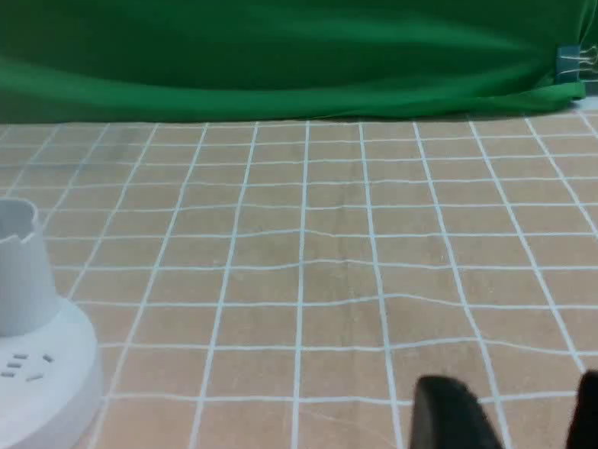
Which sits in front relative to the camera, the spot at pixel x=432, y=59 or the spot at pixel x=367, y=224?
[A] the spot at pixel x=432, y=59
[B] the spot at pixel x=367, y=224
B

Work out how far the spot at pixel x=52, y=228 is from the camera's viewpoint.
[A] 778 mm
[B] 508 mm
B

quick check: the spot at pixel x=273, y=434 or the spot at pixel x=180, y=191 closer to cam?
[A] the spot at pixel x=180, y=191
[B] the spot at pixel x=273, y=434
B

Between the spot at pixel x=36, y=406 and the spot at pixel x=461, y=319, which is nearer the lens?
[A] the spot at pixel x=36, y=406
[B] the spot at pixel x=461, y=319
A

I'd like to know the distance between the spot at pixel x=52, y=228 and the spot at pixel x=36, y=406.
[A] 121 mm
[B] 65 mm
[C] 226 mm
C

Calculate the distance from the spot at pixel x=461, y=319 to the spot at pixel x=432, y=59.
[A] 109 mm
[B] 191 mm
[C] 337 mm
C

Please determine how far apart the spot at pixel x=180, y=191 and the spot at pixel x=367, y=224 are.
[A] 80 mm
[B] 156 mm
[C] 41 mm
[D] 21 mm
B

